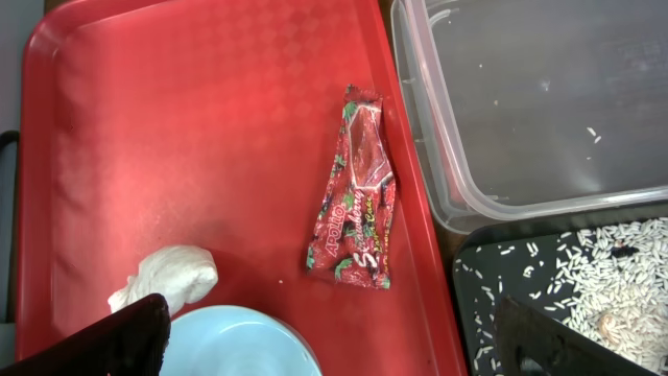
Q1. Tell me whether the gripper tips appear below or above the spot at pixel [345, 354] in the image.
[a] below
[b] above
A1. b

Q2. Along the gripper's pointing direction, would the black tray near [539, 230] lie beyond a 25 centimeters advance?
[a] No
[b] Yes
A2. a

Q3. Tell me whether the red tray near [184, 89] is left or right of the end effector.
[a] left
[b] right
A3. a

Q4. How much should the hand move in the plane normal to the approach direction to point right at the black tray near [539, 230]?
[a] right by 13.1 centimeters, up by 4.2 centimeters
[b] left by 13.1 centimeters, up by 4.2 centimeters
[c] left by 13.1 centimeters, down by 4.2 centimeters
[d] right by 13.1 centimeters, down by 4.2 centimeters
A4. d

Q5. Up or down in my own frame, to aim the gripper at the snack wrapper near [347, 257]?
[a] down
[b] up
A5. a

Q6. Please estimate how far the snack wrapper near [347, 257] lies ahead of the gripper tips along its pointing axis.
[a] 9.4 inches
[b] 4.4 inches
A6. b

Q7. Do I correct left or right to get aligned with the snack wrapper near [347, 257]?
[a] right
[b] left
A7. a

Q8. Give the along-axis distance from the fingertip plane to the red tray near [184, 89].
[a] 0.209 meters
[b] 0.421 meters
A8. a

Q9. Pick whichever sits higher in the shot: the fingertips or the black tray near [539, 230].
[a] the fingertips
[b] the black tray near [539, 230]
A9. b

